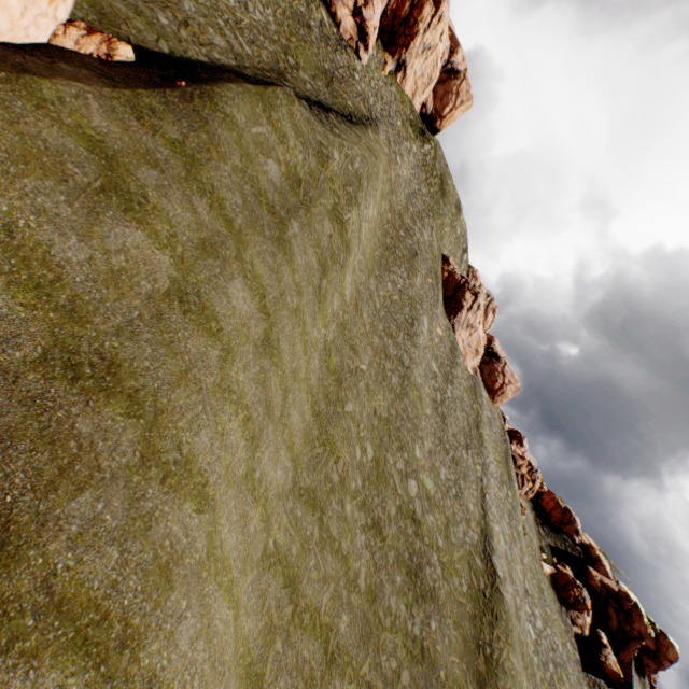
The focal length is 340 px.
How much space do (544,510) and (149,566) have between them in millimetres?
70569

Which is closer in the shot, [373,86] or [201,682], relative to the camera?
[201,682]

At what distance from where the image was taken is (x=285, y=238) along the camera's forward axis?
1585cm

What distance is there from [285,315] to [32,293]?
881 cm

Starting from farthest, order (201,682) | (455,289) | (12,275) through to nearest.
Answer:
(455,289)
(201,682)
(12,275)

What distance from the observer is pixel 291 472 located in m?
15.4

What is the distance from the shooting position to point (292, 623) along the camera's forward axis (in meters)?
13.4

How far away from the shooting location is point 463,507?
1221 inches

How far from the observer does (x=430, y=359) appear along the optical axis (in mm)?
37656

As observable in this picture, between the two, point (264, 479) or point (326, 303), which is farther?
point (326, 303)

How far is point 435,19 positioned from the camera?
4681cm

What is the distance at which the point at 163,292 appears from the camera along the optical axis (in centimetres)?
975

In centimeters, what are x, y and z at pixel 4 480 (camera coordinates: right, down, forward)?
(-615, 247, 624)

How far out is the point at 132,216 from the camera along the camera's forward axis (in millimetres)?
9430

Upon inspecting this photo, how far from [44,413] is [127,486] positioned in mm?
2233

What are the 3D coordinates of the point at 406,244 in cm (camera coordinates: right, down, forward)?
(709, -1141, 3947)

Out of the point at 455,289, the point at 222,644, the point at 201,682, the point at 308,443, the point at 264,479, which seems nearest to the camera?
the point at 201,682

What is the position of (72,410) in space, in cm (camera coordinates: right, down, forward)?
(-577, 141, 732)

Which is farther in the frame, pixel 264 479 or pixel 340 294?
pixel 340 294

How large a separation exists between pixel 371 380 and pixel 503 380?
36996 millimetres

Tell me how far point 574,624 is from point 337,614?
4904 centimetres

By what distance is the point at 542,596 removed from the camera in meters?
42.5

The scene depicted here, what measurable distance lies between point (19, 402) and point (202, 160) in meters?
9.98
